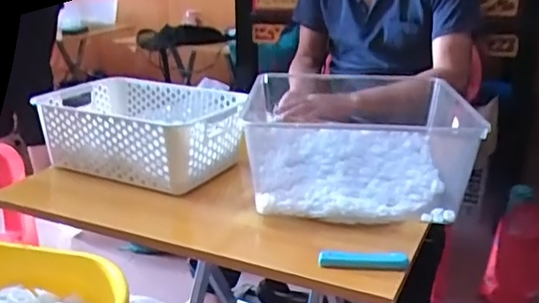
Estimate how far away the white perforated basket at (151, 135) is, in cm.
91.1
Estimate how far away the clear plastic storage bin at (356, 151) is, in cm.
80.7
